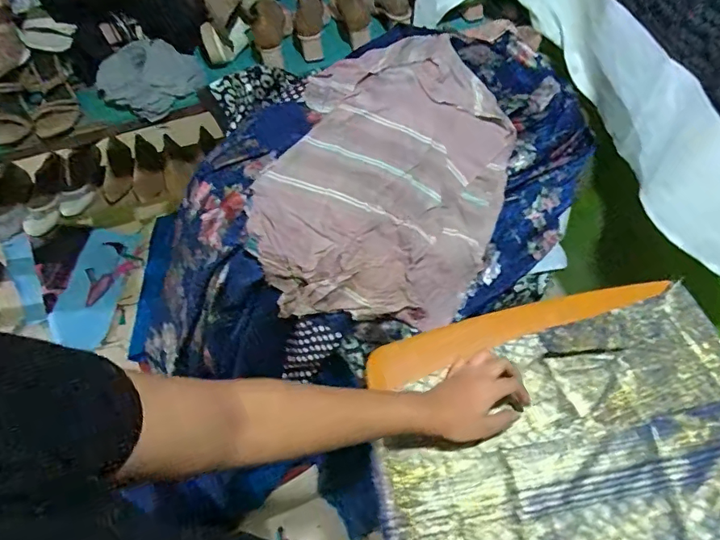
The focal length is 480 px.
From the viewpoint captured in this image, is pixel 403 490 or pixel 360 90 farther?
pixel 360 90

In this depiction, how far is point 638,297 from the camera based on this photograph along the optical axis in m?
0.65

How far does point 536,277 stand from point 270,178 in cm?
50.4

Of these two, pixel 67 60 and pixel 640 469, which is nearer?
pixel 640 469

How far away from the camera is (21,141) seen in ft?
3.55

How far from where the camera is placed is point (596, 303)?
0.65 metres

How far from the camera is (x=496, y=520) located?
1.723 feet

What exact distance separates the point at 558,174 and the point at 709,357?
15.59 inches

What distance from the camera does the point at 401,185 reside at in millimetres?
775

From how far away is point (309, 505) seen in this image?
4.104 feet

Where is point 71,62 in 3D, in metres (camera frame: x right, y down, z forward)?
(-0.656, -0.480, 1.142)

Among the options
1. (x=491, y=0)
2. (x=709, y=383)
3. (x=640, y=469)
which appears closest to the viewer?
(x=640, y=469)

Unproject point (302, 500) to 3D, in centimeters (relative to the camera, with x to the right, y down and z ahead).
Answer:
(-13.4, 55.6, 125.1)

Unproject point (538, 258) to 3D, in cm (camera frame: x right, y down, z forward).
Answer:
(32.7, -2.2, 85.5)

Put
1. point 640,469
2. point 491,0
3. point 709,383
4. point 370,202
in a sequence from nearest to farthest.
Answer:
point 640,469
point 709,383
point 370,202
point 491,0

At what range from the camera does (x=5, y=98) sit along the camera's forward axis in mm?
1095

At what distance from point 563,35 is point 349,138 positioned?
0.59 meters

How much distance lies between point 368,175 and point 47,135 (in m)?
0.78

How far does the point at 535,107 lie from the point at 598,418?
57.9cm

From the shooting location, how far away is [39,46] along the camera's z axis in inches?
43.99

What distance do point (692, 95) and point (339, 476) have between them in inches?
44.26

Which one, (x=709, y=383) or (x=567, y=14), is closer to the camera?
(x=709, y=383)

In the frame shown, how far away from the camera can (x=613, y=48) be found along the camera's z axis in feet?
2.88
